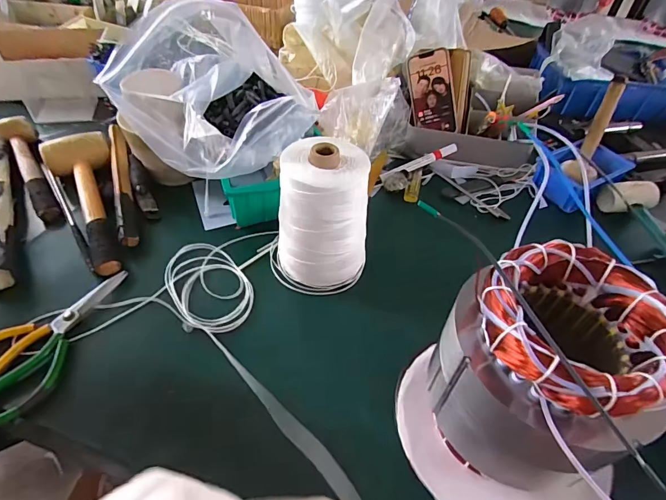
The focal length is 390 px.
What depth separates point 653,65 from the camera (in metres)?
0.929

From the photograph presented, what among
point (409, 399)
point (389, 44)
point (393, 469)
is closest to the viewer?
point (393, 469)

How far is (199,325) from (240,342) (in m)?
0.052

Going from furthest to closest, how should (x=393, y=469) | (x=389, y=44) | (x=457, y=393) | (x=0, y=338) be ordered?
(x=389, y=44)
(x=0, y=338)
(x=393, y=469)
(x=457, y=393)

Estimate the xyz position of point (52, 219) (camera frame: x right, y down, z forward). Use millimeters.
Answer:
(-401, -44, 579)

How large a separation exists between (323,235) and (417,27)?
0.521 metres

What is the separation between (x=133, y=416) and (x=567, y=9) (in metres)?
1.712

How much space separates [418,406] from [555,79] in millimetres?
810

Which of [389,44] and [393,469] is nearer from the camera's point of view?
[393,469]

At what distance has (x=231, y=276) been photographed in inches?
20.24

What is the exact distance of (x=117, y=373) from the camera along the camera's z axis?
0.419m

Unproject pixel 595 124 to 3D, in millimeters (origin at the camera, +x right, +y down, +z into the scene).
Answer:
(476, -228, 697)

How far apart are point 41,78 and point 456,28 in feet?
2.653

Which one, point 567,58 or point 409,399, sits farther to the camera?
point 567,58

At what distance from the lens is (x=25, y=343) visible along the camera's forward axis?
1.439 ft

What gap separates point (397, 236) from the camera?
60.8cm

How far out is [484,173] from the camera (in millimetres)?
712

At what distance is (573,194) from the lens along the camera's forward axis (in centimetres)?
61.5

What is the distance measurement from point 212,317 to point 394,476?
263 millimetres

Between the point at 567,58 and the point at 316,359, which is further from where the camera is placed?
the point at 567,58

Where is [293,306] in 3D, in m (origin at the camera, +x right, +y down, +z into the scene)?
(-0.050, 0.072, 0.498)

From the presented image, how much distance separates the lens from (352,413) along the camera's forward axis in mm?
392

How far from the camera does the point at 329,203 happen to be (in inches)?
16.43
